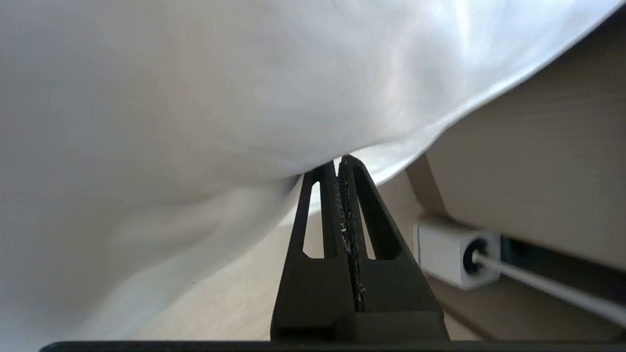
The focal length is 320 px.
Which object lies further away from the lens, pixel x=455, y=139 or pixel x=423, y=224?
Pixel x=423, y=224
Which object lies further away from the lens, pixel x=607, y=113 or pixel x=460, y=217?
Pixel x=460, y=217
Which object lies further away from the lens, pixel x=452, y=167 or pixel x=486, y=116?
Pixel x=452, y=167
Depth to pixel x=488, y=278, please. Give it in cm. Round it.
61 centimeters
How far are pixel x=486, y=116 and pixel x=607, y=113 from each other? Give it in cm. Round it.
13 centimeters
